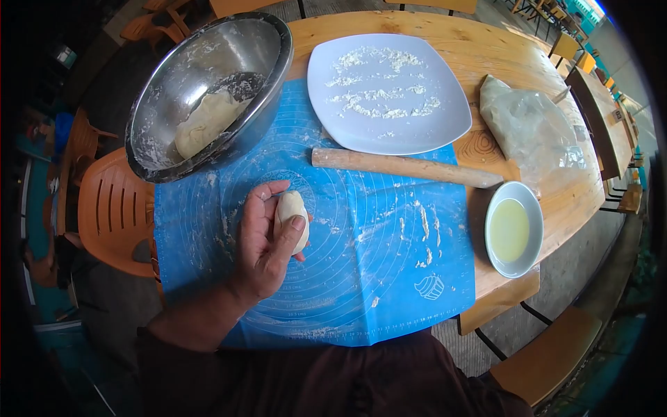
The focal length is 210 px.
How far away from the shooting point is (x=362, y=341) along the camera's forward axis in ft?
0.781

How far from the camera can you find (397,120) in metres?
0.274

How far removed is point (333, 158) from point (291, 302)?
190 mm

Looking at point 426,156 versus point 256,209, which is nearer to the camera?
point 256,209

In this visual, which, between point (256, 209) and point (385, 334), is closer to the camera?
point (256, 209)

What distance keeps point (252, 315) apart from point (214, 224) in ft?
0.453

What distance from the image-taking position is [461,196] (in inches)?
10.20

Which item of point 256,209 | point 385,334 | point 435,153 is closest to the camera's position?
point 256,209

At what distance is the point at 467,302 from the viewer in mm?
242

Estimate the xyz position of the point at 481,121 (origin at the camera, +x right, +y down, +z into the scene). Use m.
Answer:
(0.236, -0.136, 0.271)

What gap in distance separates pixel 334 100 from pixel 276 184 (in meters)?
0.149

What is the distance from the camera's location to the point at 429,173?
0.246 metres

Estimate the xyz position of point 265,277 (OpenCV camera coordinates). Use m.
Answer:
(-0.070, 0.071, 0.191)

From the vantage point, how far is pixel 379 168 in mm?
250

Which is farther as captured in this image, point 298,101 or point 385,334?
point 298,101

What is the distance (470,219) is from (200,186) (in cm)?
39.5

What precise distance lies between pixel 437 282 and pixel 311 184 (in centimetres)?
21.0

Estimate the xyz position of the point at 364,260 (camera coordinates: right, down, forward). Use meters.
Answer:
(0.034, 0.070, 0.257)

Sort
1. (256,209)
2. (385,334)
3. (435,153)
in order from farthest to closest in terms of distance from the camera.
(435,153), (385,334), (256,209)

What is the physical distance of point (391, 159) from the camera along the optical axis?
0.248 m

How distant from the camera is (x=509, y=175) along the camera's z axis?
0.262m

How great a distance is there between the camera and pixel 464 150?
0.884 feet

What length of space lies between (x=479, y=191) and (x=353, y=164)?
0.189 metres
